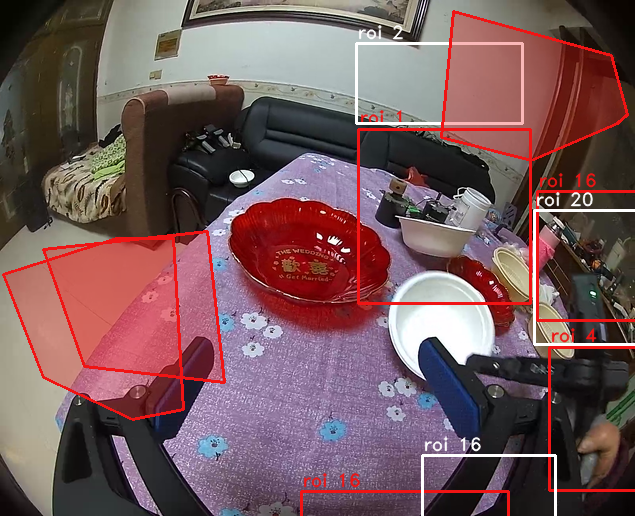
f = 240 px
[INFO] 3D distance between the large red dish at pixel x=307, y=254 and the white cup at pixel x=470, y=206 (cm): 47.0
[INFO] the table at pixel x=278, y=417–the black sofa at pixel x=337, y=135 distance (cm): 153.7
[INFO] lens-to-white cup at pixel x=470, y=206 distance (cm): 52.5
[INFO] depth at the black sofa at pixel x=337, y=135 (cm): 137.1
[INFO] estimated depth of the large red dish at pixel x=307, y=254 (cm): 33.8
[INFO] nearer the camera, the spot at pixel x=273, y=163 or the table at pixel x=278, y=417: table at pixel x=278, y=417
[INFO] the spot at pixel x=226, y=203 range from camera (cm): 113.3
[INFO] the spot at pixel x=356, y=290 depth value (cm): 29.1
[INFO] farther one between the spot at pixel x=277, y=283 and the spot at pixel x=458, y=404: spot at pixel x=277, y=283
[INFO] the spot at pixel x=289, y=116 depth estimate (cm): 135.2
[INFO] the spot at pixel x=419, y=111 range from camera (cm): 136.5
